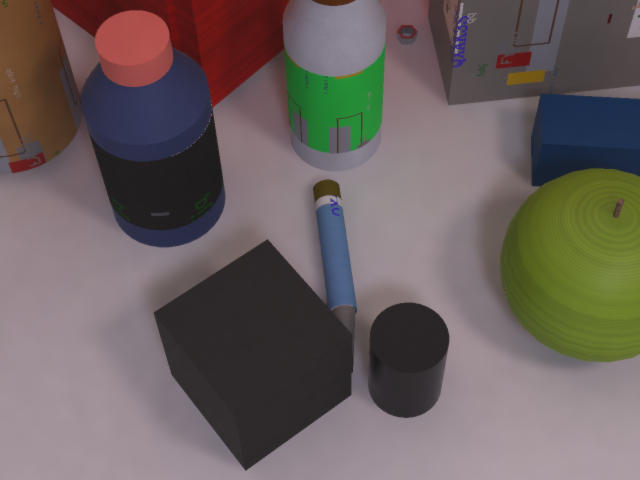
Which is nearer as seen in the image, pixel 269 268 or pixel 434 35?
pixel 269 268

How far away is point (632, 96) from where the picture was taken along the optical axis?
0.587 meters

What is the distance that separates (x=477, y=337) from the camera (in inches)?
20.23

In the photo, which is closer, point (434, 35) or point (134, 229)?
point (134, 229)

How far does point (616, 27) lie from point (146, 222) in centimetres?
24.4

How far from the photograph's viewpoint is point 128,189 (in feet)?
1.659

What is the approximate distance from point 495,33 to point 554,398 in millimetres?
175

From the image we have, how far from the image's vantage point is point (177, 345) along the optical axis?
1.488 ft

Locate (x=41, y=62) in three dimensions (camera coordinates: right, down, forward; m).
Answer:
(-0.127, -0.081, 0.518)

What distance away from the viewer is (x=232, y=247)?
542 mm

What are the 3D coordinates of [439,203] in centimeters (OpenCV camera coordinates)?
(5.8, -1.8, 55.3)

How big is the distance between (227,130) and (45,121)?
92 millimetres

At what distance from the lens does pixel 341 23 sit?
486mm

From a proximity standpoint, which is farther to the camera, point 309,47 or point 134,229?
point 134,229

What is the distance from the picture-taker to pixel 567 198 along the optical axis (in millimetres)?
466

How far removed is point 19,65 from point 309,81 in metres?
0.129

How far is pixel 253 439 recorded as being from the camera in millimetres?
462

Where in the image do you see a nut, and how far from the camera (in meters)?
[408, 30], 0.611 meters

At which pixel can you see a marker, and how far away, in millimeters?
(335, 254), 524 millimeters
